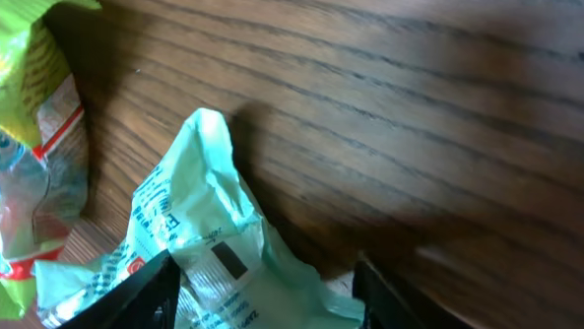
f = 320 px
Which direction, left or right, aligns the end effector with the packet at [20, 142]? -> Left.
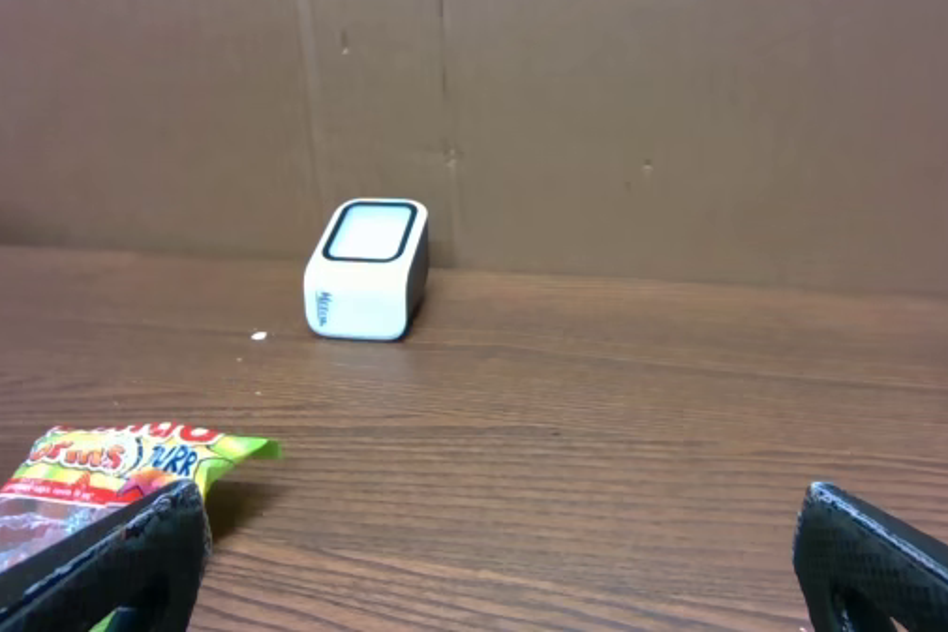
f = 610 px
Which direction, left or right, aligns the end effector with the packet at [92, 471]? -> Left.
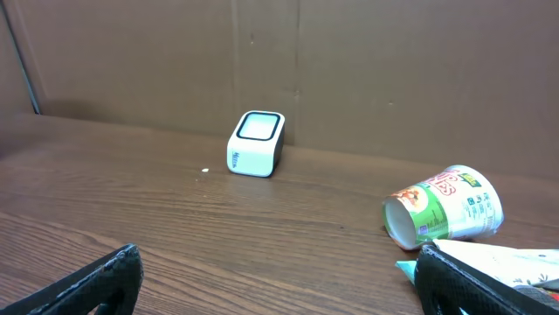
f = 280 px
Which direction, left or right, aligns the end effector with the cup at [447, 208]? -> Right.
